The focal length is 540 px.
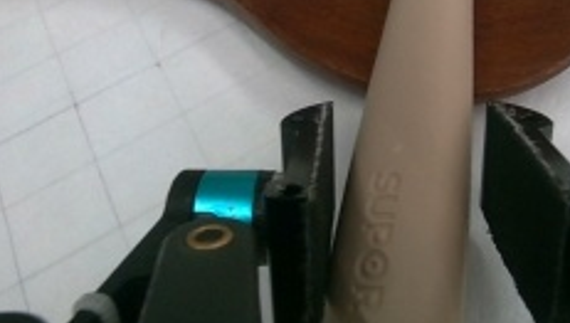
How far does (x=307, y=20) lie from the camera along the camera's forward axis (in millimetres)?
128

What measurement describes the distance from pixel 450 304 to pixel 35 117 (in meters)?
0.122

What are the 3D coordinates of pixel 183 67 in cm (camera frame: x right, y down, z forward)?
(-2.7, -2.5, 14.8)

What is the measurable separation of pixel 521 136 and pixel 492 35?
0.174 ft

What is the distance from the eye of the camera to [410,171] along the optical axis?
0.078 m

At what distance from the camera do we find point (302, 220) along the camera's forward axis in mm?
66

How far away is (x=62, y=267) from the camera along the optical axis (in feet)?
0.426

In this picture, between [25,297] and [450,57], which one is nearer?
[450,57]

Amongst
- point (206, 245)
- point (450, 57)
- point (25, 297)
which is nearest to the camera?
point (206, 245)

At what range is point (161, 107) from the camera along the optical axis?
14.4cm

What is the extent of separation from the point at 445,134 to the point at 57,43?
0.124 meters

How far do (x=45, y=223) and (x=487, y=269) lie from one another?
0.102 m

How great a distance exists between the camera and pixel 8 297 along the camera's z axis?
5.10 inches

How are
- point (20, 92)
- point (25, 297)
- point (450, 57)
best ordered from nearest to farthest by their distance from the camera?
point (450, 57) → point (25, 297) → point (20, 92)

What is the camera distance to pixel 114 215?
0.436ft

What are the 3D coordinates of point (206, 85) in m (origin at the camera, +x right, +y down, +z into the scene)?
(-0.020, -0.020, 0.144)

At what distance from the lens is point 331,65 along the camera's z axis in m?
0.121

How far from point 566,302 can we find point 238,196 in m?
0.045

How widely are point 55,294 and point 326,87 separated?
0.078 m

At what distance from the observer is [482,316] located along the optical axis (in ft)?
0.341

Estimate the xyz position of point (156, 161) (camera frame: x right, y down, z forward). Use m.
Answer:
(-0.031, 0.000, 0.137)

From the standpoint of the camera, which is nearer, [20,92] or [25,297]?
[25,297]
